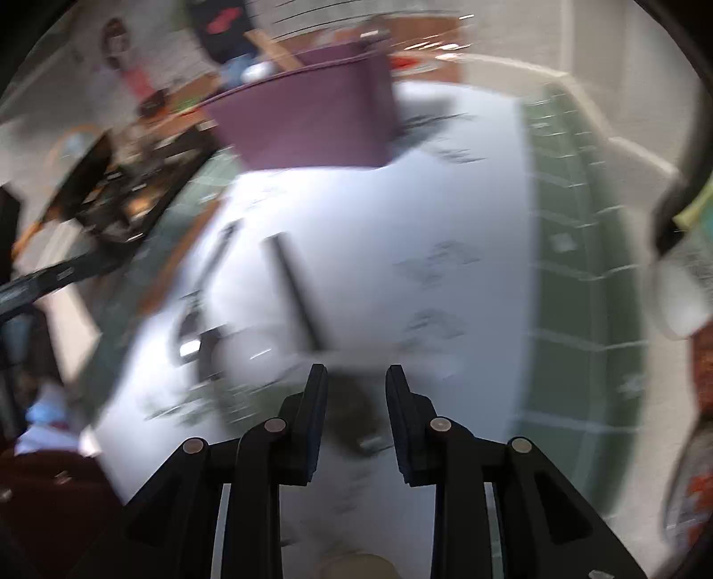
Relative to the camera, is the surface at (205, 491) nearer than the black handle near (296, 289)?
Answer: yes
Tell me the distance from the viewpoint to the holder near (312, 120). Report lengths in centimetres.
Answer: 18.6 centimeters
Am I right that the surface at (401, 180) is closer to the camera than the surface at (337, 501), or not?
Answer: no
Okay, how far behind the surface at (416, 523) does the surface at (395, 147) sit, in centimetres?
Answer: 13.0 centimeters
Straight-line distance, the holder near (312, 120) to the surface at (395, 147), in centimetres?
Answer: 8.5 centimeters
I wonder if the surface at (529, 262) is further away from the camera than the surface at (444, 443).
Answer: yes
